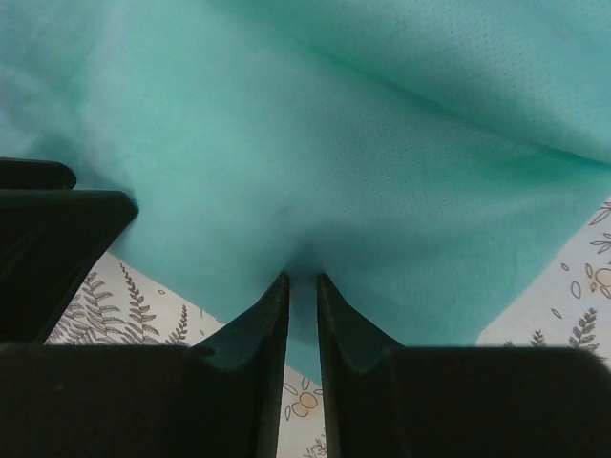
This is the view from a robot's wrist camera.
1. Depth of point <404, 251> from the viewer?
Around 14.2cm.
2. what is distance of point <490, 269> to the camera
Around 14.2cm.
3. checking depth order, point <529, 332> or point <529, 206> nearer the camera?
Point <529, 206>.
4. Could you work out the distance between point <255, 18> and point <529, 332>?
Around 16.2cm.
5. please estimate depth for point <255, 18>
Around 13.1cm.
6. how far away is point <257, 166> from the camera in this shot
Around 14.4cm.
